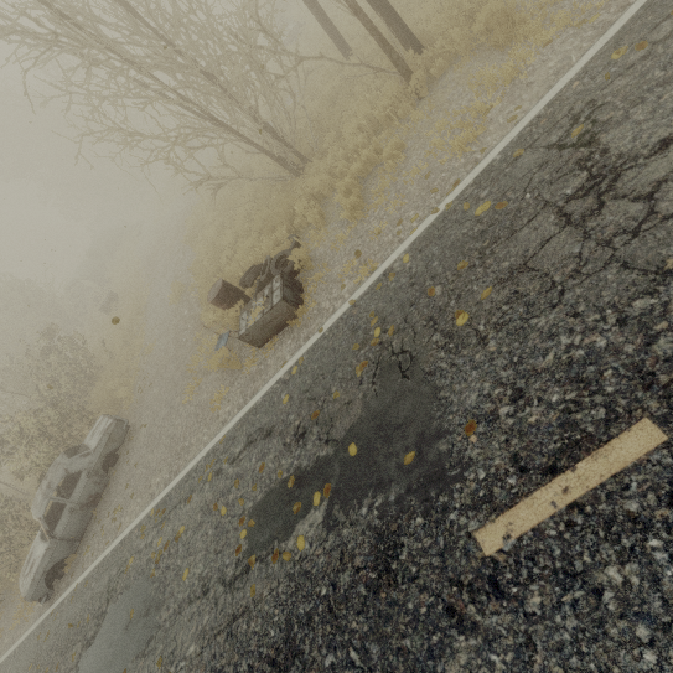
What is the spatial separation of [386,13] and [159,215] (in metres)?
23.6

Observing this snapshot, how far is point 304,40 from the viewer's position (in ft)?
50.8

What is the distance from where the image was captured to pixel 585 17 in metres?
5.03

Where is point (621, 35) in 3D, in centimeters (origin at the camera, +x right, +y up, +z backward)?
(322, 341, -427)

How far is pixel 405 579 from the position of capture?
3.46 meters

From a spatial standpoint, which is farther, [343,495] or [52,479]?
[52,479]

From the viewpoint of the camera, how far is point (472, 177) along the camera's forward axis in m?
5.10

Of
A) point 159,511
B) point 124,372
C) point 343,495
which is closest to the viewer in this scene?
point 343,495

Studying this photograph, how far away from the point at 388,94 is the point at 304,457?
6831 mm

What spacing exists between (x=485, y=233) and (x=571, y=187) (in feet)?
3.07

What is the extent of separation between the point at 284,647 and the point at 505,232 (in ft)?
15.8

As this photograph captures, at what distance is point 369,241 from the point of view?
652 centimetres

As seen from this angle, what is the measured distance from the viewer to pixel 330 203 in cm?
823

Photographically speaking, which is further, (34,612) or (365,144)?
(34,612)

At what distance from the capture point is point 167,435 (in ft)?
30.0

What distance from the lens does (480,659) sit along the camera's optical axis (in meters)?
2.86

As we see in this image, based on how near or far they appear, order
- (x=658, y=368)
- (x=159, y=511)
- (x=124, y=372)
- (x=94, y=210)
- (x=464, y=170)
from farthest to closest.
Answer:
(x=94, y=210), (x=124, y=372), (x=159, y=511), (x=464, y=170), (x=658, y=368)

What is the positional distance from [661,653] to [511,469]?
122cm

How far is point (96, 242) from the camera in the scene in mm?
31365

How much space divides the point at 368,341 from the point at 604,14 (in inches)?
202

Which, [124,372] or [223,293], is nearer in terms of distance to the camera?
[223,293]

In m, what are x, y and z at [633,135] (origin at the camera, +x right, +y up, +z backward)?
(2.80, 1.90, -3.61)
